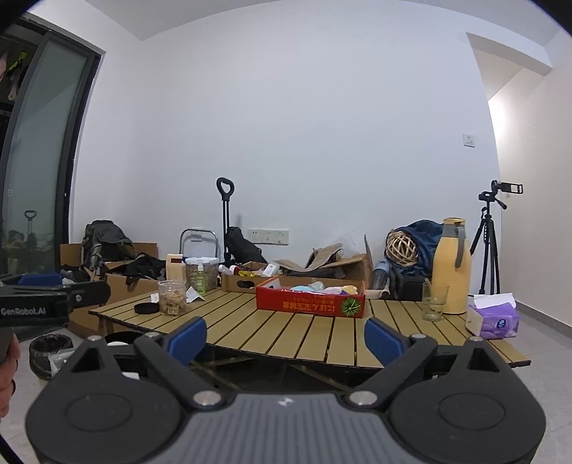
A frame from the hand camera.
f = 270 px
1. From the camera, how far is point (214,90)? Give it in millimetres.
1605 millimetres.
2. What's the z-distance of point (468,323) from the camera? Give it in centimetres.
57.8 centimetres.
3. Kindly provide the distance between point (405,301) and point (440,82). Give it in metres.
1.517 metres.
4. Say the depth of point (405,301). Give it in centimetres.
91.0 centimetres.
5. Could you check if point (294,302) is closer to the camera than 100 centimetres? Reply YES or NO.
YES.
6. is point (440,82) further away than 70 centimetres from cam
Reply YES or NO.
YES.
